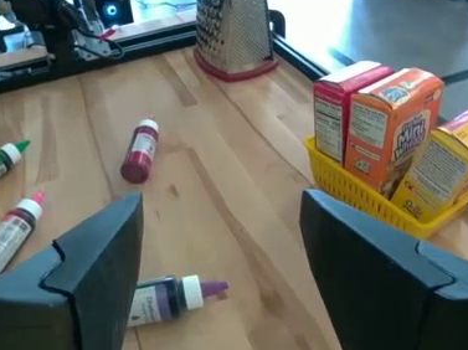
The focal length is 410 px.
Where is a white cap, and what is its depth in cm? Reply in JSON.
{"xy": [190, 282], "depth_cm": 34.8}
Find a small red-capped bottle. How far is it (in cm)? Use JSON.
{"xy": [135, 169], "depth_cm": 48.1}
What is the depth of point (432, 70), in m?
2.177
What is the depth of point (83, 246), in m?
0.073
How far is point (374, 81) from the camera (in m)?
0.383
